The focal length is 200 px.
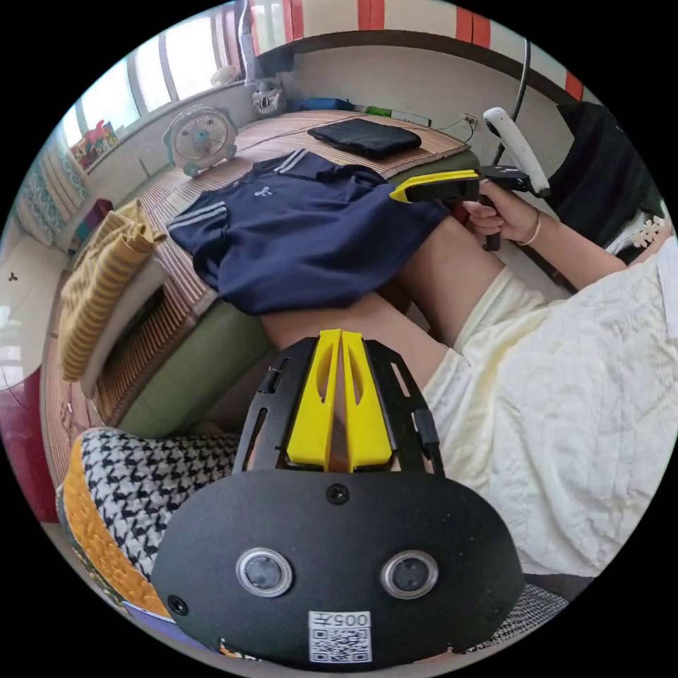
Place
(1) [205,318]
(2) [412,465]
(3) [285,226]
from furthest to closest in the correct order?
(3) [285,226] > (1) [205,318] > (2) [412,465]

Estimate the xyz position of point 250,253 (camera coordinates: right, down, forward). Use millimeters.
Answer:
(-181, -178, 346)

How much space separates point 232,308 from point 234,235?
17.2 cm

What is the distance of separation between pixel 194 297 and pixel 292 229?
0.235m

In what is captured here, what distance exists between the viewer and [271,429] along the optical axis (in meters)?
0.069

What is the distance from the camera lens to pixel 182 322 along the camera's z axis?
0.302 meters

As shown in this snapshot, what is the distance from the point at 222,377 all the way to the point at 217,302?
143 mm

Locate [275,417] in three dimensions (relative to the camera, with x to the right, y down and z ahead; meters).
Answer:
(-0.026, 0.029, 0.073)

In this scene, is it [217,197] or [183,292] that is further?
[217,197]

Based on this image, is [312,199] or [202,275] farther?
[312,199]

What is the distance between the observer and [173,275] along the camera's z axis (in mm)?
327

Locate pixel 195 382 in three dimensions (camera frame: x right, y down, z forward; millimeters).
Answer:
(-272, 72, 305)

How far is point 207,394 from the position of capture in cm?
33.0

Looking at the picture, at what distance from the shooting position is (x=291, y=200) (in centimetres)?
40.4

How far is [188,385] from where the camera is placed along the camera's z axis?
297 millimetres

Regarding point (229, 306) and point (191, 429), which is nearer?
point (229, 306)

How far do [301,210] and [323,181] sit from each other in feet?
0.474

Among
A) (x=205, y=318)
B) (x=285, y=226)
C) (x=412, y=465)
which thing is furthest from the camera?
(x=285, y=226)

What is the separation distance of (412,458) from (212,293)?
1.257ft

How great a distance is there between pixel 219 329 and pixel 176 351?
9.8cm

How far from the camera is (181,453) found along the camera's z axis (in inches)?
10.62

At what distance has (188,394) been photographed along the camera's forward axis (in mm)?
299

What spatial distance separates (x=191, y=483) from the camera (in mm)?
240
